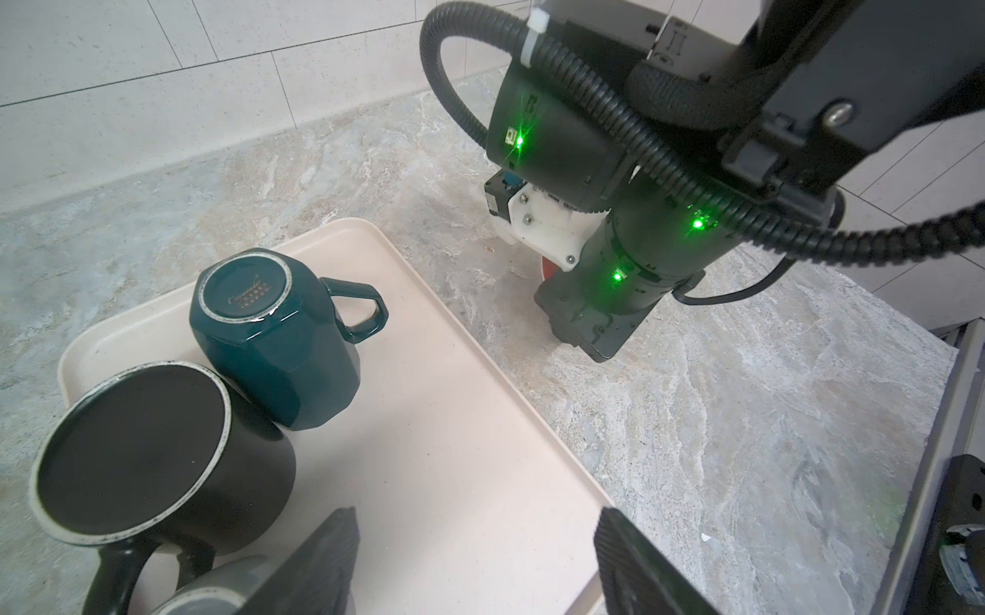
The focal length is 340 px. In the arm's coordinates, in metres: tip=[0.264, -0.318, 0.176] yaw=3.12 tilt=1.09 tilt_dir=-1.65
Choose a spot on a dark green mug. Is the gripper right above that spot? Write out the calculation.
Dark green mug: pixel (275, 338)
Where the gripper would land: (454, 555)
Error right in the image ≈ -0.102 m
Error up in the image ≈ 0.086 m
Image right, in the arm's axes = (cos(yaw), sin(yaw)) = (cos(3.12), sin(3.12)) = (-1.000, 0.022)
Image up, in the arm's axes = (-sin(yaw), cos(yaw)) = (-0.022, -1.000)
Move = error right × image right + error up × image up = -0.102 × (-1.000, 0.022) + 0.086 × (-0.022, -1.000) = (0.100, -0.088) m
Goal = tip + move = (0.264, -0.318) + (0.100, -0.088) = (0.364, -0.406) m
Distance to move = √(0.100² + (-0.088)²) = 0.133 m
Lined up (within 0.02 m)? 0.133 ≥ 0.02, so no
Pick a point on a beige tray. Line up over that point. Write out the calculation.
Beige tray: pixel (477, 503)
Where the gripper would land: (454, 555)
Error right in the image ≈ 0.015 m
Error up in the image ≈ 0.029 m
Image right, in the arm's axes = (cos(yaw), sin(yaw)) = (cos(3.12), sin(3.12)) = (-1.000, 0.022)
Image up, in the arm's axes = (-sin(yaw), cos(yaw)) = (-0.022, -1.000)
Move = error right × image right + error up × image up = 0.015 × (-1.000, 0.022) + 0.029 × (-0.022, -1.000) = (-0.016, -0.029) m
Goal = tip + move = (0.264, -0.318) + (-0.016, -0.029) = (0.248, -0.347) m
Distance to move = √((-0.016)² + (-0.029)²) = 0.033 m
Lined up before the move (within 0.02 m)? 0.033 ≥ 0.02, so no
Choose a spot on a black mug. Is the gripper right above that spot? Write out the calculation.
Black mug: pixel (165, 462)
Where the gripper would land: (454, 555)
Error right in the image ≈ -0.136 m
Error up in the image ≈ 0.028 m
Image right, in the arm's axes = (cos(yaw), sin(yaw)) = (cos(3.12), sin(3.12)) = (-1.000, 0.022)
Image up, in the arm's axes = (-sin(yaw), cos(yaw)) = (-0.022, -1.000)
Move = error right × image right + error up × image up = -0.136 × (-1.000, 0.022) + 0.028 × (-0.022, -1.000) = (0.135, -0.031) m
Goal = tip + move = (0.264, -0.318) + (0.135, -0.031) = (0.399, -0.349) m
Distance to move = √(0.135² + (-0.031)²) = 0.139 m
Lined up (within 0.02 m)? 0.139 ≥ 0.02, so no
